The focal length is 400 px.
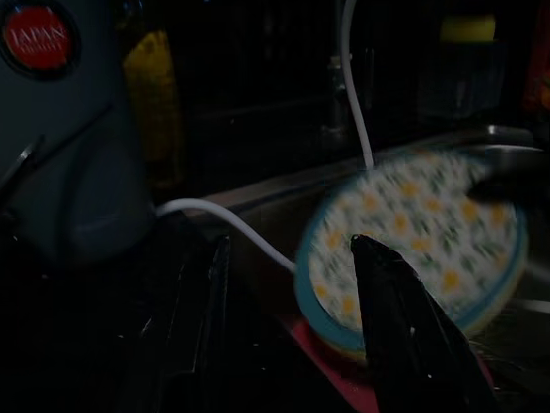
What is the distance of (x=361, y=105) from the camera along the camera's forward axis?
0.52 metres

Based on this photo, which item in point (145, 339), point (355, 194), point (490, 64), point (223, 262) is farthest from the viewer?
point (490, 64)

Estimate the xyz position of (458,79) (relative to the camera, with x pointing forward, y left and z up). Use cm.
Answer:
(62.7, -28.5, 19.7)

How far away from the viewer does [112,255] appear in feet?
0.99

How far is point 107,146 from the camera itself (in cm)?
28.1

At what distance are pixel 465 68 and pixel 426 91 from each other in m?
0.07

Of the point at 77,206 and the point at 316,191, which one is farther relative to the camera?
the point at 316,191

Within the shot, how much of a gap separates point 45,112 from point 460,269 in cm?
27.7

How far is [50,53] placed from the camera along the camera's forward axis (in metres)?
0.24

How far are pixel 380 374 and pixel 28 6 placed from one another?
26.3 centimetres

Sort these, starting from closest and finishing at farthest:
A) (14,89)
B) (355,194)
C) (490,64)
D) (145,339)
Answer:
(145,339)
(14,89)
(355,194)
(490,64)

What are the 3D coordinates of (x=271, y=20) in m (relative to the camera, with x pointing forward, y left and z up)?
(0.518, 0.005, 0.242)

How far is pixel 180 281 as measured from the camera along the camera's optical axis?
0.272 ft

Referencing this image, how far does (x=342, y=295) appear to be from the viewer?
0.870 feet

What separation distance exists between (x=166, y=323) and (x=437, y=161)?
0.893ft

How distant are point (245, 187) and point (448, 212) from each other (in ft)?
0.80

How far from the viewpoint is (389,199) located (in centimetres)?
29.9

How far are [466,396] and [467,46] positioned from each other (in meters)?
0.67

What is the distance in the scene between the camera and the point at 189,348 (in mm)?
68

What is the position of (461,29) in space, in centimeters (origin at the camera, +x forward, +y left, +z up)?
(61.8, -28.6, 27.2)

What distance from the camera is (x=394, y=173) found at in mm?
308

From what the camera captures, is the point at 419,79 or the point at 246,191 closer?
the point at 246,191

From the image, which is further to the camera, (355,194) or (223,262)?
(355,194)
